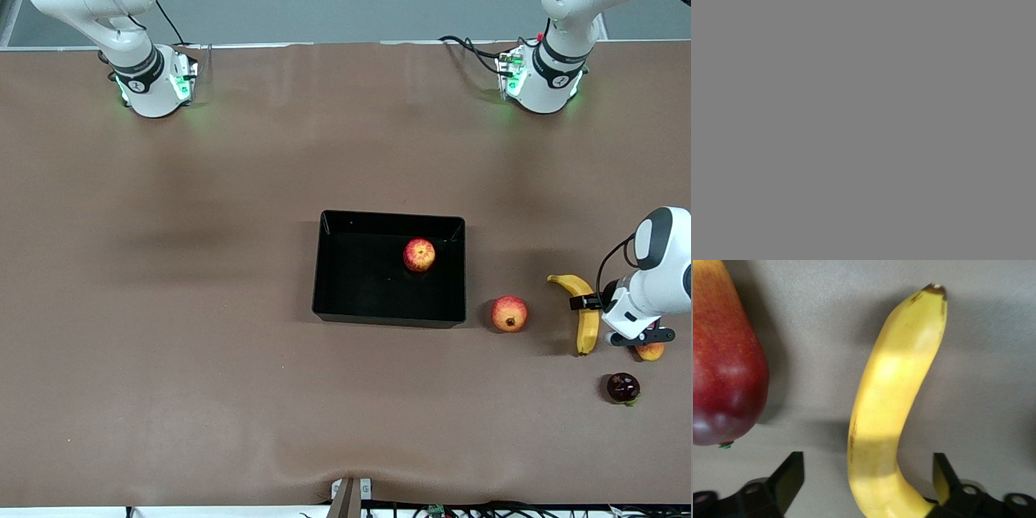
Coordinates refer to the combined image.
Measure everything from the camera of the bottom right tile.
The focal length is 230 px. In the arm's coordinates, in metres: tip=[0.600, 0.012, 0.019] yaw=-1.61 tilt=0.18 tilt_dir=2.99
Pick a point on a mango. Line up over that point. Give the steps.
Mango: at (725, 353)
Spot straight below the gripper: (868, 465)
Error right in the image ≈ -0.070 m
Error up in the image ≈ 0.086 m
Image right, in the arm's axes = (cos(yaw), sin(yaw)) = (cos(-1.61), sin(-1.61)) = (-0.039, -0.999)
Image up, in the arm's axes = (-sin(yaw), cos(yaw)) = (0.999, -0.039)
Move = error right * image right + error up * image up = -0.070 * (-0.039, -0.999) + 0.086 * (0.999, -0.039) = (0.089, 0.067) m
Target = tip + move = (0.600, 0.012) + (0.089, 0.067) = (0.689, 0.079) m
Distance to move = sqrt(0.089^2 + 0.067^2) = 0.111 m
Lined up before moving (within 0.02 m)? 0.111 >= 0.02, so no
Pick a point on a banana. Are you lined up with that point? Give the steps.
Banana: at (892, 406)
Spot straight below the gripper: (868, 465)
Error right in the image ≈ 0.018 m
Error up in the image ≈ 0.052 m
Image right, in the arm's axes = (cos(yaw), sin(yaw)) = (cos(-1.61), sin(-1.61)) = (-0.039, -0.999)
Image up, in the arm's axes = (-sin(yaw), cos(yaw)) = (0.999, -0.039)
Move = error right * image right + error up * image up = 0.018 * (-0.039, -0.999) + 0.052 * (0.999, -0.039) = (0.051, -0.020) m
Target = tip + move = (0.600, 0.012) + (0.051, -0.020) = (0.651, -0.008) m
Distance to move = sqrt(0.051^2 + (-0.020)^2) = 0.055 m
Lined up (within 0.02 m)? 0.055 >= 0.02, so no
